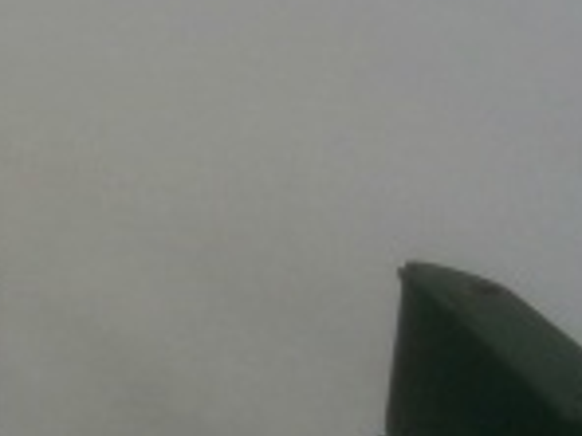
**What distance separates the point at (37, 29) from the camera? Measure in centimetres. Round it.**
Approx. 24cm.

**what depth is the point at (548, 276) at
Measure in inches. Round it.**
Approx. 8in.

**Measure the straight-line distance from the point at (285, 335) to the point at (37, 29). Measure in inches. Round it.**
Approx. 5in.

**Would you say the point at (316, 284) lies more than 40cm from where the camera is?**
No.

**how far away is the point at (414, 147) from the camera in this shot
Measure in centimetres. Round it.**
Approx. 23cm.

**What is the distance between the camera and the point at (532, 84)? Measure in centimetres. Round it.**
Approx. 25cm.

